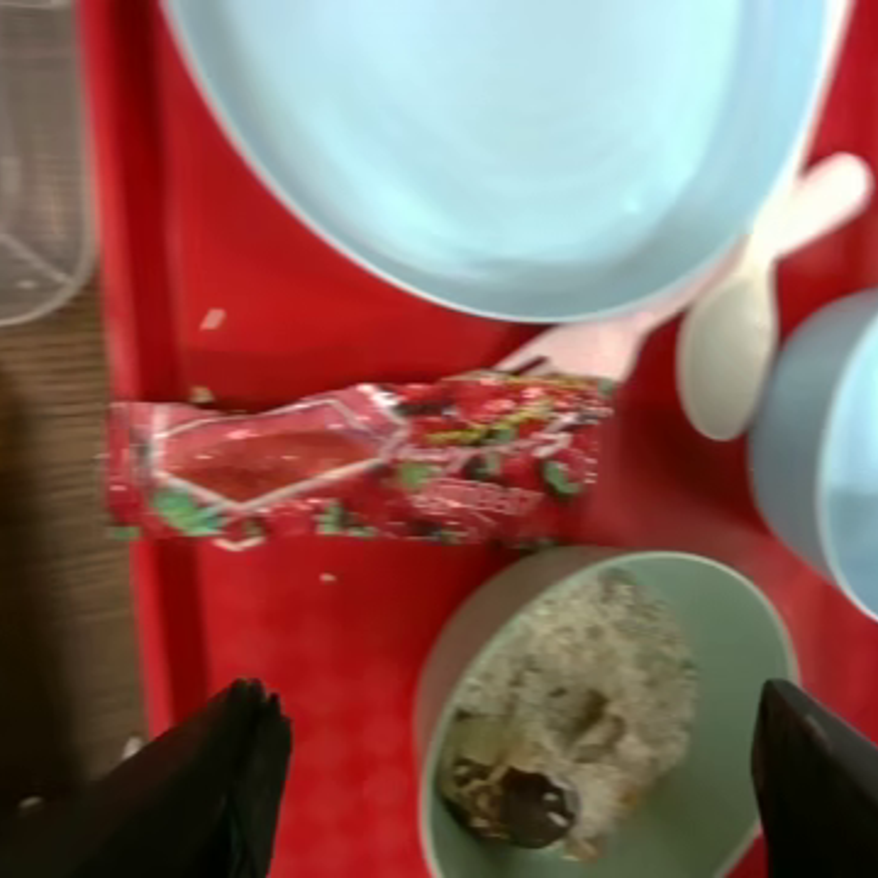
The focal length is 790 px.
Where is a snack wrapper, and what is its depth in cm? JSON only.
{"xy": [447, 462], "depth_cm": 22.1}
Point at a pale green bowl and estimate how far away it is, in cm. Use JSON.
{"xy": [684, 840], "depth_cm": 24.9}
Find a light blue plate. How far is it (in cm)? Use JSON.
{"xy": [528, 147], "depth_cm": 22.2}
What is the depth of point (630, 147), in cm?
23.5
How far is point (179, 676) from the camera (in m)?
0.20
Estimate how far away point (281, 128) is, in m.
0.19
